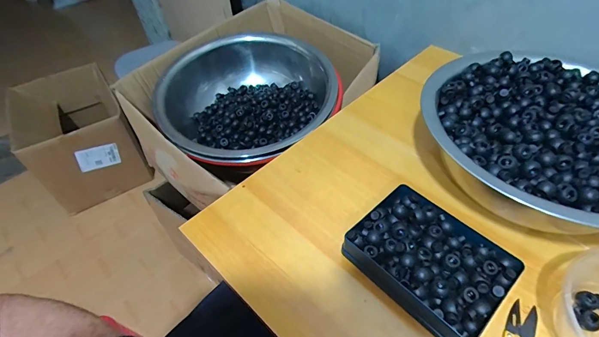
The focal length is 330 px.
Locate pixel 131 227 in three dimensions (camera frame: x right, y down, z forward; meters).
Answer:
(-0.487, 0.171, 0.961)

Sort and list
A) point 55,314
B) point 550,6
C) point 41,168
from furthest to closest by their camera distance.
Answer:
point 41,168 → point 550,6 → point 55,314

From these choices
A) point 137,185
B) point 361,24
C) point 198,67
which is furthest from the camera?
point 137,185

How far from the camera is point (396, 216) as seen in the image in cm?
36.1

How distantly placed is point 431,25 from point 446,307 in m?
0.561

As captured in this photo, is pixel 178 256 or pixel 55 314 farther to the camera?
pixel 178 256

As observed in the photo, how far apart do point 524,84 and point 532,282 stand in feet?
0.787

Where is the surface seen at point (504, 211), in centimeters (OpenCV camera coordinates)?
(23.0, 4.8, 37.0)

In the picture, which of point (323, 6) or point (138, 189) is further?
point (138, 189)

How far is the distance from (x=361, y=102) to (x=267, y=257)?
309 mm

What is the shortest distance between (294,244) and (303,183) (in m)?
0.090

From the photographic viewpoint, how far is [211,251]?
37.5cm

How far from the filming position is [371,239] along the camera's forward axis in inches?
13.55

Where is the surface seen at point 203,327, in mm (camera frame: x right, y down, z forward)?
(-123, 203, 422)

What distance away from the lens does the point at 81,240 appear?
0.945 m

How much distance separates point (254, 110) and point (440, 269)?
0.421 metres

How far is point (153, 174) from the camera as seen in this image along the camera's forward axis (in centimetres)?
105.8

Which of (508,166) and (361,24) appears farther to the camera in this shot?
(361,24)

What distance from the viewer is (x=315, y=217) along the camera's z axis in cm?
40.1

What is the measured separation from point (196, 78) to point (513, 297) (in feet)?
2.015

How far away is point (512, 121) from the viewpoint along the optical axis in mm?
390

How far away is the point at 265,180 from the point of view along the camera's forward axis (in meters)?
0.441

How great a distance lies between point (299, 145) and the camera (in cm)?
48.5
